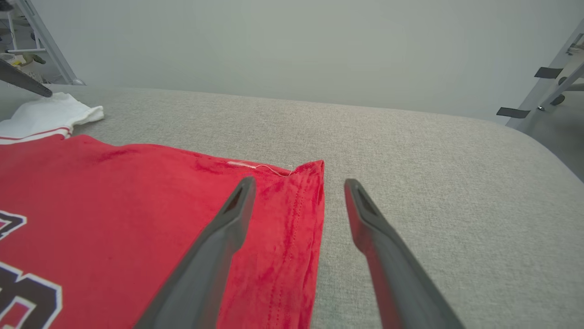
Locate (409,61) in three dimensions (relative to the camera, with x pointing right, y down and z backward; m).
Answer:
(0.242, -0.210, -0.450)

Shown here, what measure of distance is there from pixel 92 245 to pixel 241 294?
0.377ft

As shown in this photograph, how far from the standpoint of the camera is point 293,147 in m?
0.243

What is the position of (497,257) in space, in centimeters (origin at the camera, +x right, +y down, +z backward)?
(15.4, 6.9, -15.9)

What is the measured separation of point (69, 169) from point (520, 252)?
388 mm

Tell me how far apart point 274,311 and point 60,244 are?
161 millimetres

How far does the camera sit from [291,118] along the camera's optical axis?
29.4cm

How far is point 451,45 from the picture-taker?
1.371 feet

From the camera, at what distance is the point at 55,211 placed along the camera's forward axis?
0.568 feet

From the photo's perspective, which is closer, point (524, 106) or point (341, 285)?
point (341, 285)

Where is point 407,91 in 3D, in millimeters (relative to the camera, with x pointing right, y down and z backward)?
(259, -160, -491)

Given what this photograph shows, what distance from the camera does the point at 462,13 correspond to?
1.248 feet

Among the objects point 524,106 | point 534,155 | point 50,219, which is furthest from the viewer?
point 524,106

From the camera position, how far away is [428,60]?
0.441 metres

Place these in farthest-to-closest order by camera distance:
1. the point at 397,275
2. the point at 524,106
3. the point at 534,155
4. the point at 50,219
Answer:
the point at 524,106 → the point at 534,155 → the point at 50,219 → the point at 397,275

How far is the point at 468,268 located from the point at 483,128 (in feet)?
0.803

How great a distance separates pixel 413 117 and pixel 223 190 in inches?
10.99

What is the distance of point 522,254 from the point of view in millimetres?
162

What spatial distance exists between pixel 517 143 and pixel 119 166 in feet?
1.505

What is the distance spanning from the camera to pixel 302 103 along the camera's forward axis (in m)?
0.338

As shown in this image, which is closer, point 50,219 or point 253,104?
point 50,219

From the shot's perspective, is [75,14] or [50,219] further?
[75,14]

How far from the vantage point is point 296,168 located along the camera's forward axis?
0.206 metres
